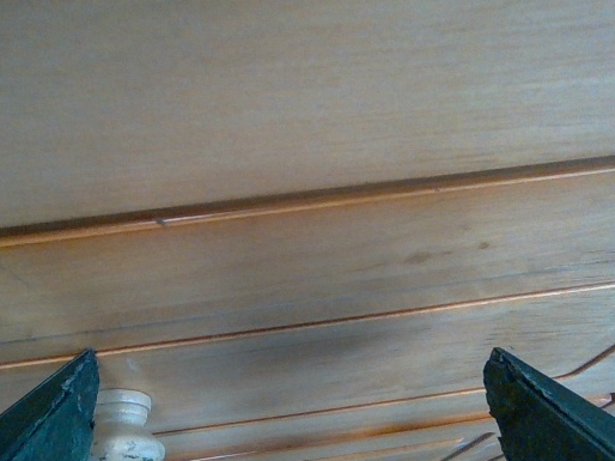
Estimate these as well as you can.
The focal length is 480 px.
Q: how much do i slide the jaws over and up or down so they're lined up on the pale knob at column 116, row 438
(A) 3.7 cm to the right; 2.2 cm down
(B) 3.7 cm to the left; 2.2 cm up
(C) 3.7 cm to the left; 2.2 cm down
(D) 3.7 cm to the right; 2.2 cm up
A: C
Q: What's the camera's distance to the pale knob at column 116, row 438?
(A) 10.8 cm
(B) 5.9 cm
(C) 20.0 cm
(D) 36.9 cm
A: A
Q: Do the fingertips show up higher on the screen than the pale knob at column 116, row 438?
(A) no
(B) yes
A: B
